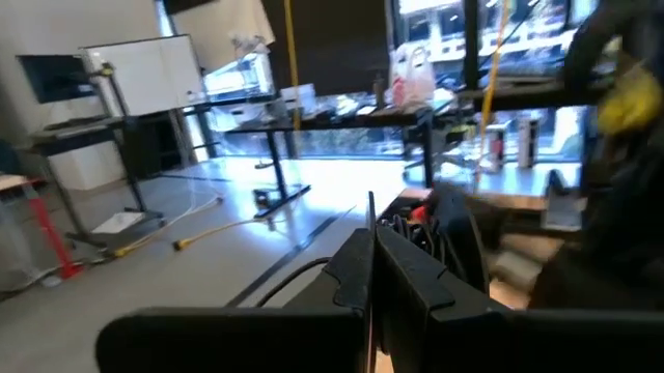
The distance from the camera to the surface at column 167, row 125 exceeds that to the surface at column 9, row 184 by 2.23 m.
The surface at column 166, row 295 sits 2.06 m from the camera.
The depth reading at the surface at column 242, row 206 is 3.28 m.
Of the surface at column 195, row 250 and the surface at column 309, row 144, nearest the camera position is the surface at column 195, row 250.
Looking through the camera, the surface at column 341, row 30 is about 3.33 m away.
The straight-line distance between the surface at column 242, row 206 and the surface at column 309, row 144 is 1.23 m.
